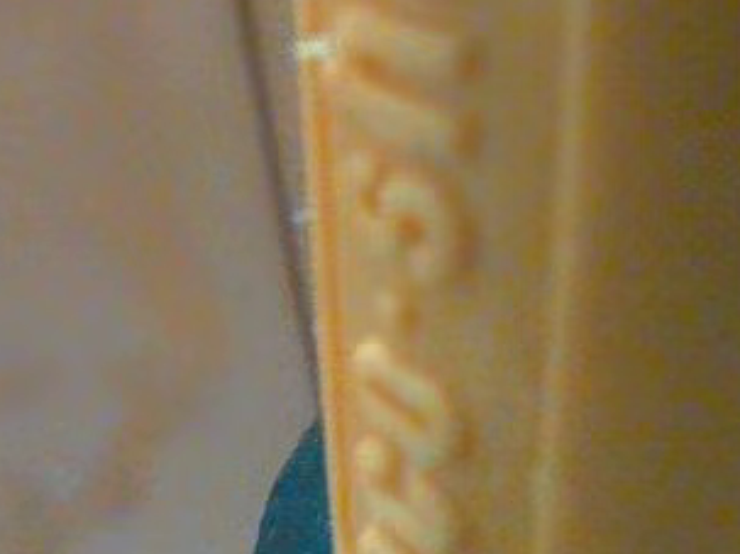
Straight-line distance, the surface at column 594, row 152 to the surface at column 702, row 550: 2.4 cm.
Measured in 3D, the distance from the orange handle at column 677, row 203 to the surface at column 470, row 176 is 1.1 cm.
From the viewpoint of this photo, the surface at column 704, row 18 is 4.2 cm away.
The real-world distance between the surface at column 550, row 245 and the surface at column 619, row 445 is approximately 1.2 cm.
The surface at column 704, row 18 and the surface at column 643, row 279 sit about 1.3 cm from each other.
The surface at column 619, row 445 appears at a camera distance of 5.4 cm.
The photo places the orange handle at column 677, row 203 at a depth of 4.7 cm.
